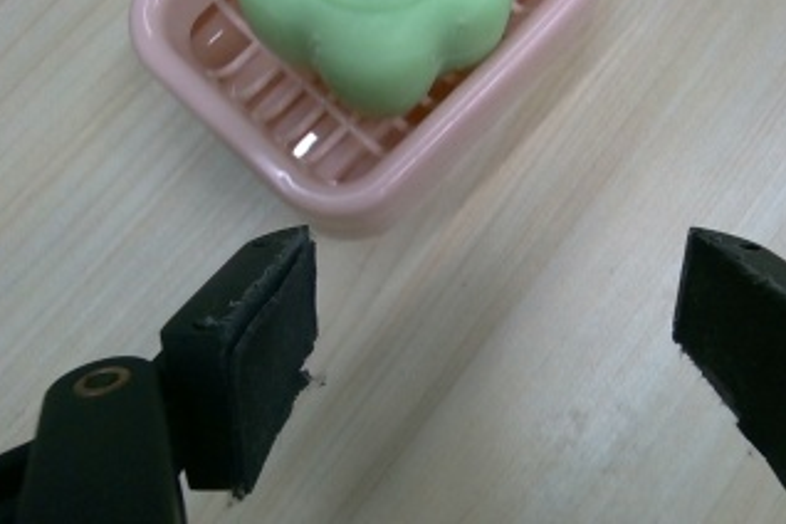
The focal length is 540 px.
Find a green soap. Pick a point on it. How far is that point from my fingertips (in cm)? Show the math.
Where the fingertips would meet: at (498, 258), depth: about 11.2 cm
Green soap: at (379, 6), depth: about 11.6 cm
Ahead = object depth - fingertip depth = 11.6 - 11.2 = 0.4 cm
Right of the fingertips: about -2.5 cm
Down from the fingertips: about -5.4 cm
Straight-line distance = sqrt(ahead^2 + right^2 + down^2) = sqrt(0.4^2 + (-2.5)^2 + (-5.4)^2) = 6.0 cm
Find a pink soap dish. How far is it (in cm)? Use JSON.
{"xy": [270, 105], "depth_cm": 15.1}
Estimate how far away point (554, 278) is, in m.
0.162
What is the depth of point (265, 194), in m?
0.161
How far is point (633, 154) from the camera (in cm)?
17.0
